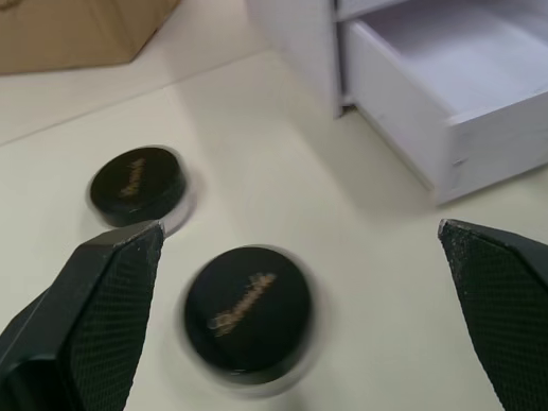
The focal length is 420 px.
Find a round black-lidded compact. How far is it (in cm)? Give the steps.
Location: (249, 303)
Endpoints: (233, 387), (265, 247)
Span in the image = √((265 - 233)² + (387 - 247)²) = 144 px
Real span ≈ 5.2 cm
Depth = focal length × real span / span in the image = 420 × 5.2 / 144 = 15.2 cm
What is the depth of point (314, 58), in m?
0.250
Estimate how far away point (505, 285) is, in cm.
7.6
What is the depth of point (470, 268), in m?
0.089
